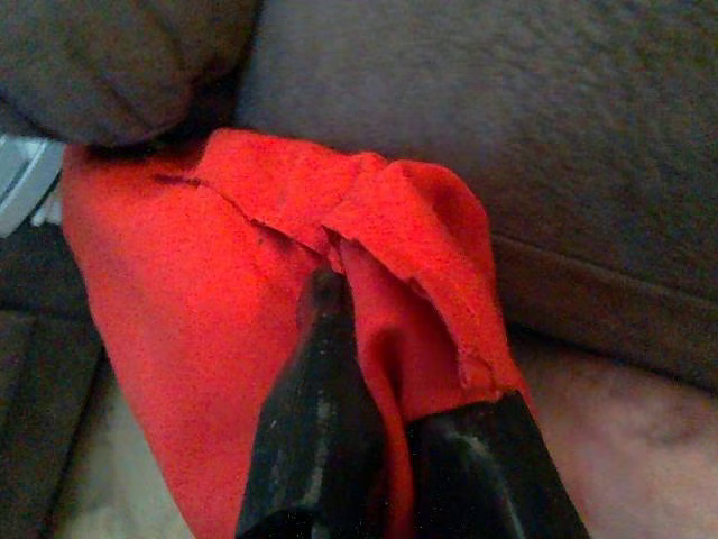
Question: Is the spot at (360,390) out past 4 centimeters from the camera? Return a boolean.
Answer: True

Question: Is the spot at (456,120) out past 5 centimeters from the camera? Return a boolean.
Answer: True

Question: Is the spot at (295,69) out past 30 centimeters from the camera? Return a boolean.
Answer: False

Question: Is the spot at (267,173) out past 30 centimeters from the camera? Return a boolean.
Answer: False

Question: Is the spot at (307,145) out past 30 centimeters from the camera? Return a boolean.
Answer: False

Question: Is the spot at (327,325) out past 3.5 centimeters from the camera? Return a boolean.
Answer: True

